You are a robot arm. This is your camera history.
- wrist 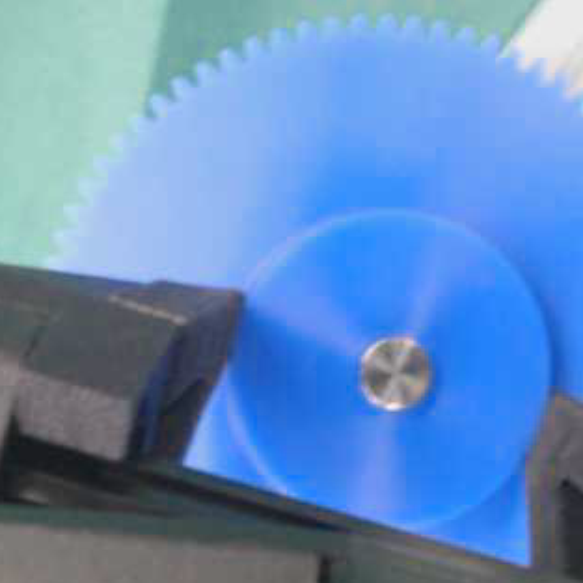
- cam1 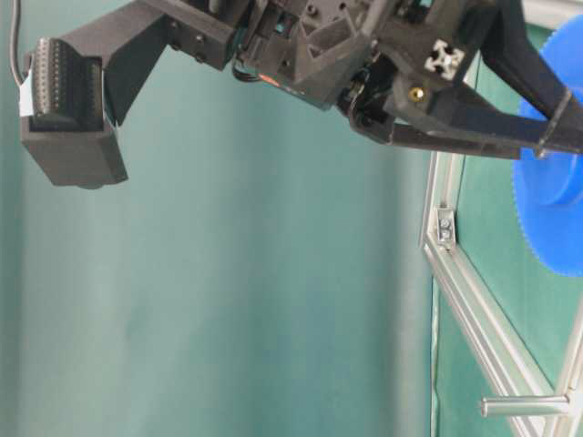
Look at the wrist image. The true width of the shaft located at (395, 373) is 11 millimetres.
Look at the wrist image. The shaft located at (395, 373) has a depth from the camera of 183 millimetres.
